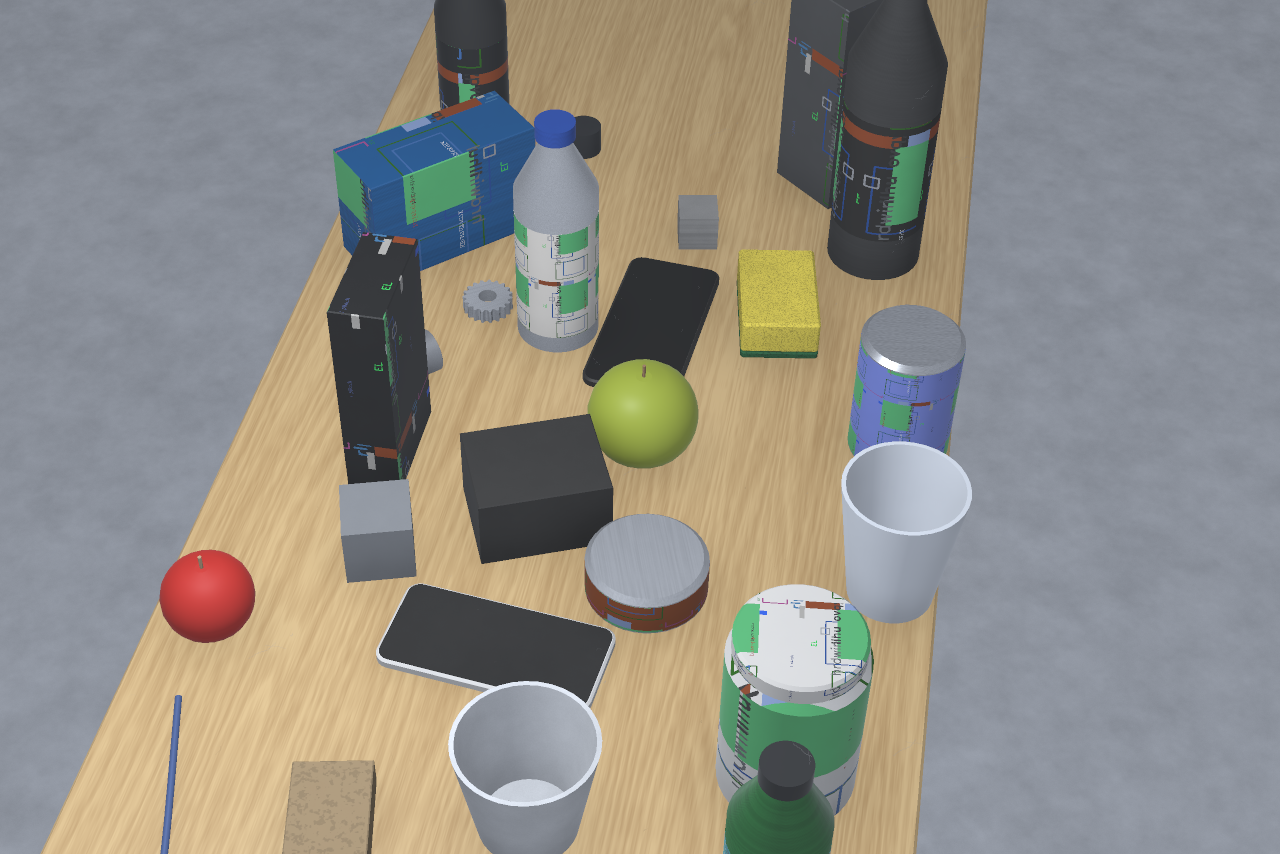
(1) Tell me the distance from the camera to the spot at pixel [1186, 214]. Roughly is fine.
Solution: Looking through the camera, the spot at pixel [1186, 214] is about 2.8 m away.
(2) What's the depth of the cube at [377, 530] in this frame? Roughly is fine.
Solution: From where the picture was taken, the cube at [377, 530] is about 1.3 m away.
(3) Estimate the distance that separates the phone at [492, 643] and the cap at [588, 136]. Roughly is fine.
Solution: The direct distance between the phone at [492, 643] and the cap at [588, 136] works out to 0.6 m.
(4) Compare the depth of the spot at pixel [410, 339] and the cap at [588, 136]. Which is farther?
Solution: For the spot at pixel [410, 339] versus the cap at [588, 136], the deeper object is the cap at [588, 136].
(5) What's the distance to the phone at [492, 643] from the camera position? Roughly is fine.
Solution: From the lens, the phone at [492, 643] is about 1.3 m away.
